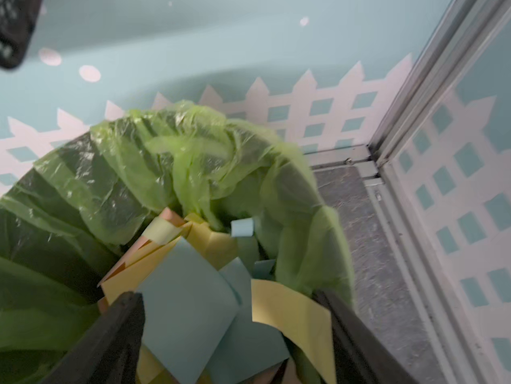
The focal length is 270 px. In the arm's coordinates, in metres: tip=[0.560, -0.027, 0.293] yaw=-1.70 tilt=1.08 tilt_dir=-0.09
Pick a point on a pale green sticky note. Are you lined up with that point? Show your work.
Pale green sticky note: pixel (251, 347)
Spot straight below the gripper: (240, 342)
Offset right in the image ≈ 0.010 m
Offset up in the image ≈ -0.004 m
Image right, in the arm's axes = (cos(yaw), sin(yaw)) = (cos(-1.70), sin(-1.70)) = (-0.129, -0.992)
Image up, in the arm's axes = (-sin(yaw), cos(yaw)) = (0.992, -0.129)
Move = offset right × image right + offset up × image up = 0.010 × (-0.129, -0.992) + (-0.004) × (0.992, -0.129) = (-0.005, -0.009) m
Target = tip + move = (0.560, -0.027) + (-0.005, -0.009) = (0.555, -0.036) m
Distance to move = √((-0.005)² + (-0.009)²) = 0.010 m
Lined up (within 0.02 m)? 0.010 < 0.02, so yes
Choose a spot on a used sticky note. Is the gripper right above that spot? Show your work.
Used sticky note: pixel (190, 302)
Spot straight below the gripper: (240, 342)
Offset right in the image ≈ -0.039 m
Offset up in the image ≈ 0.024 m
Image right, in the arm's axes = (cos(yaw), sin(yaw)) = (cos(-1.70), sin(-1.70)) = (-0.129, -0.992)
Image up, in the arm's axes = (-sin(yaw), cos(yaw)) = (0.992, -0.129)
Move = offset right × image right + offset up × image up = -0.039 × (-0.129, -0.992) + 0.024 × (0.992, -0.129) = (0.029, 0.036) m
Target = tip + move = (0.560, -0.027) + (0.029, 0.036) = (0.589, 0.009) m
Distance to move = √(0.029² + 0.036²) = 0.046 m
Lined up (within 0.02 m)? 0.046 ≥ 0.02, so no
